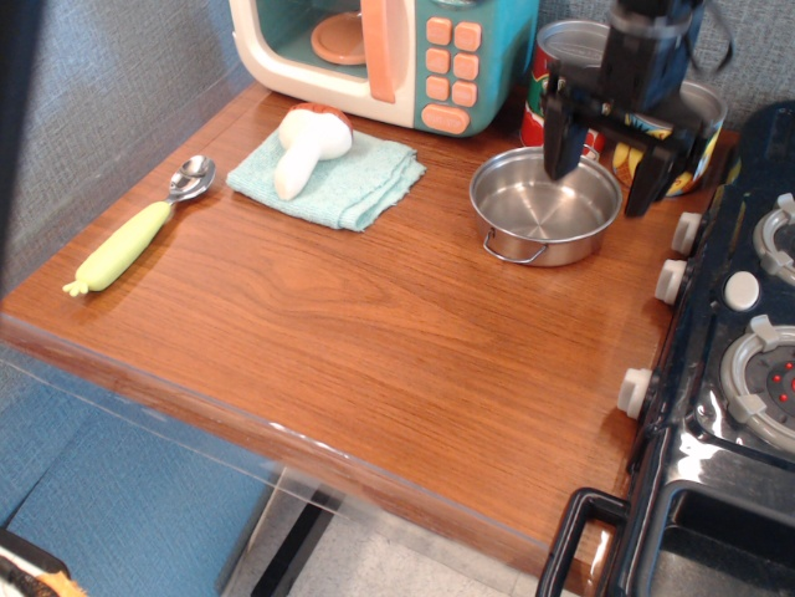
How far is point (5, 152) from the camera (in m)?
0.131
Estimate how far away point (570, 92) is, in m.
0.428
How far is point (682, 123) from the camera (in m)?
0.390
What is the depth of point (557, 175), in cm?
45.8
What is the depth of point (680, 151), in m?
0.398
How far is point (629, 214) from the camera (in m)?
0.433
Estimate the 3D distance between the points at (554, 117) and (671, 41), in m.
0.082
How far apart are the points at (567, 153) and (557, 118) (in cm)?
2.8
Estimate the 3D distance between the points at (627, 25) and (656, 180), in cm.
8.4
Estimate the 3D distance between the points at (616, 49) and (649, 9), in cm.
2.7
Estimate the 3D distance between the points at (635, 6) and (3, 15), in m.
0.317
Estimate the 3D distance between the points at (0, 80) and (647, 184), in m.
0.351
